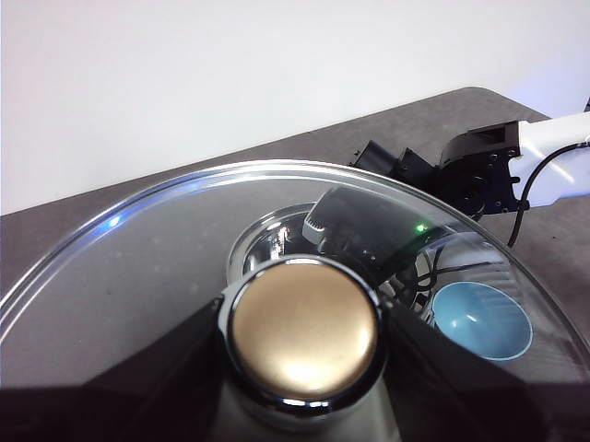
To tow the lid at [138, 269] farther from the round gold-looking knob at [304, 322], which way should the robot drag it, right or left?

left

Which of the lid at [138, 269] or the round gold-looking knob at [304, 322] could a straight wire from the camera reach using the shorter length?

the round gold-looking knob

When rendering a z-buffer whose values increase with distance from the camera, which has the larger value, the round gold-looking knob at [304, 322] or the lid at [138, 269]?

the lid

If the lid at [138, 269] and the round gold-looking knob at [304, 322] were packed into a tray keeping their left-to-right order from the photo, which end would the lid at [138, 269] go in, left or right?

left

